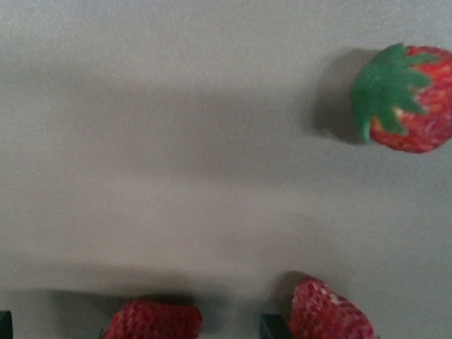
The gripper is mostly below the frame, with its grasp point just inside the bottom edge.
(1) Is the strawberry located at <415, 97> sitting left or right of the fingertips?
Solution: right
